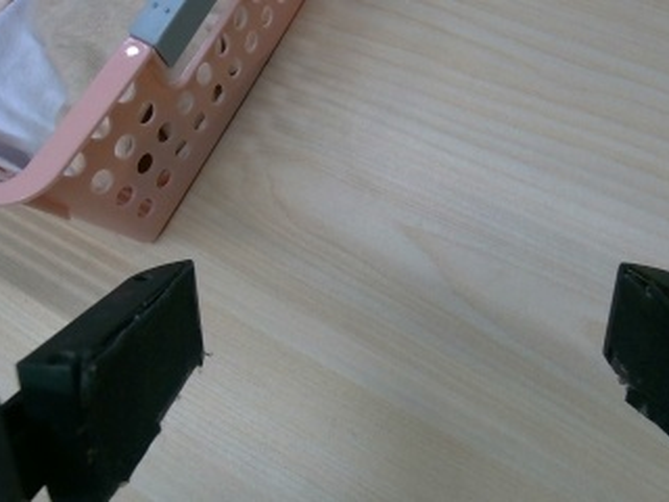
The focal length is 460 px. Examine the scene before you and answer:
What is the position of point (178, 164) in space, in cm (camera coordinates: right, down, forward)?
(-6.8, -3.8, 20.3)

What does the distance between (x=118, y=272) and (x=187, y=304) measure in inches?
5.87

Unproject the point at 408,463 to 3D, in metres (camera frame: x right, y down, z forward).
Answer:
(0.029, 0.084, 0.178)

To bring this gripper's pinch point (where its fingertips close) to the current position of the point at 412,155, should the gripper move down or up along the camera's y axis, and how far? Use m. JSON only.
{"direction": "up", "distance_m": 0.051}

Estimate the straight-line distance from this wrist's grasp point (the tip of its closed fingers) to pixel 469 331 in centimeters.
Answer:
8.9

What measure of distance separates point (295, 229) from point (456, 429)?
109 mm

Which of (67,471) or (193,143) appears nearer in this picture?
(67,471)

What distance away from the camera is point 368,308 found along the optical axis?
0.195m

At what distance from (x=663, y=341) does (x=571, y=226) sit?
12.7 centimetres

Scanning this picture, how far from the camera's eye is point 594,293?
181 mm

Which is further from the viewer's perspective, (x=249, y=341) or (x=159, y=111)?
(x=249, y=341)

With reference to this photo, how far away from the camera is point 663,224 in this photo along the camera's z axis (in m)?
0.183

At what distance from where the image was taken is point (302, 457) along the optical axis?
0.185 metres

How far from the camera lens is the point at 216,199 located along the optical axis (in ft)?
0.718

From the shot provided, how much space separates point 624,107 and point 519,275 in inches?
3.68

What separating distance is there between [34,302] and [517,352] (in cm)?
21.9

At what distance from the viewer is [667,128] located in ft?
0.632

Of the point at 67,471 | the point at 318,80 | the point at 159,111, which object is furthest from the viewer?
the point at 318,80

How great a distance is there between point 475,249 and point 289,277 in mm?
82

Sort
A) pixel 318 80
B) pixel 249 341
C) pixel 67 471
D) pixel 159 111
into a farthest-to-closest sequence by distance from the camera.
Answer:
pixel 318 80
pixel 249 341
pixel 159 111
pixel 67 471

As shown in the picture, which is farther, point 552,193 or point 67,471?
point 552,193

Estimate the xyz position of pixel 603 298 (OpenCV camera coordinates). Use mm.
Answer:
(111, 19, 180)

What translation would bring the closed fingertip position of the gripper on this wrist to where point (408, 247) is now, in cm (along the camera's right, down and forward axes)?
(1.7, -0.8, 8.7)

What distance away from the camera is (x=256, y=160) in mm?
221

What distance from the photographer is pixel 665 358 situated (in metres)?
0.073

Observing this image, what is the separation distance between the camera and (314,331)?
19.6 centimetres

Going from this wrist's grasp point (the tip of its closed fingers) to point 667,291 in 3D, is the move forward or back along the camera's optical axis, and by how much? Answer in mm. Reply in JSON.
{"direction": "back", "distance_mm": 39}
